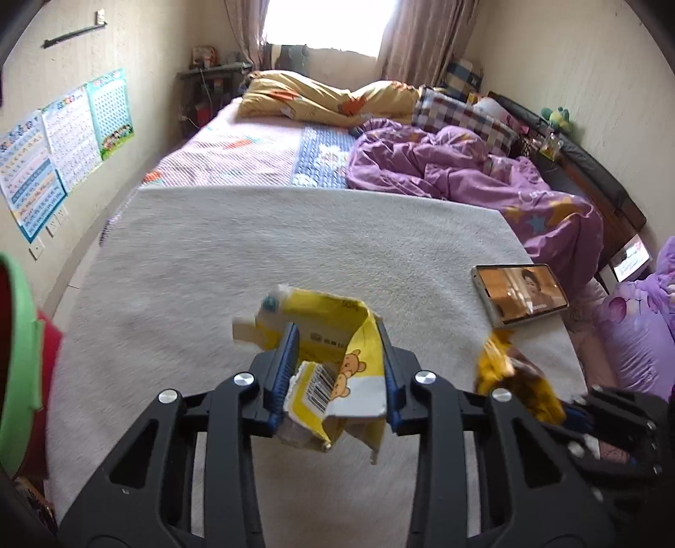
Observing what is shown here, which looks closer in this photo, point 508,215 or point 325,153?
point 508,215

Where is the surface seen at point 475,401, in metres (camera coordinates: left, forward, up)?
(-0.044, 0.065, -0.043)

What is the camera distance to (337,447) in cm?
12.7

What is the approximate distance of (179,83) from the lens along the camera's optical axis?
164.0 cm

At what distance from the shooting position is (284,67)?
1.918 meters

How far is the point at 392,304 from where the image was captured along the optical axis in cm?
20.3

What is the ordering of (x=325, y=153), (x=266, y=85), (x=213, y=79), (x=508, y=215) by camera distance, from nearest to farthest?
(x=508, y=215), (x=325, y=153), (x=266, y=85), (x=213, y=79)

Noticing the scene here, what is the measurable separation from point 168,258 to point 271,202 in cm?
12.2

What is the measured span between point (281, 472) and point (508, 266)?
11.32 inches

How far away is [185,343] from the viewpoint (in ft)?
0.505

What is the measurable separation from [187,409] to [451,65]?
288.3 centimetres

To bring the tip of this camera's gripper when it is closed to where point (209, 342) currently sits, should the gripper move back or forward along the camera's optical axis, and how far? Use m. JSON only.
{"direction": "forward", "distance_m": 0.028}

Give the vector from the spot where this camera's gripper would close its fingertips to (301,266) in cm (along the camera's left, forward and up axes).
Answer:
(2.8, 8.4, 3.3)

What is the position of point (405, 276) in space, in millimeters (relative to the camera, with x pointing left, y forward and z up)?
(-61, 225, -11)

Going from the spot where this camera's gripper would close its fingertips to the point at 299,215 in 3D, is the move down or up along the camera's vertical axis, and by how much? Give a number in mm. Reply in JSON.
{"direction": "up", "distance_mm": 84}

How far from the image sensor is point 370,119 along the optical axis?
121.4 centimetres

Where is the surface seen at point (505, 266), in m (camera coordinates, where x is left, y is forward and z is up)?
(-0.188, 0.244, -0.002)

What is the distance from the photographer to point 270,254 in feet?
0.717

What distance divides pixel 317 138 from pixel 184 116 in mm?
1748

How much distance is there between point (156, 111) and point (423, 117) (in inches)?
80.51

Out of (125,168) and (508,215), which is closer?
(508,215)

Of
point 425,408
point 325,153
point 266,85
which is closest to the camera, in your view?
point 425,408

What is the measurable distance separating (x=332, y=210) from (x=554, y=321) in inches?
11.36

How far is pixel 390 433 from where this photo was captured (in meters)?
0.136

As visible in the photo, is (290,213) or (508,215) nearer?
(290,213)

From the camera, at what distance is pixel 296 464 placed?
0.382ft

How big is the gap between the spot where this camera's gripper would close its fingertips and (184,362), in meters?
0.108
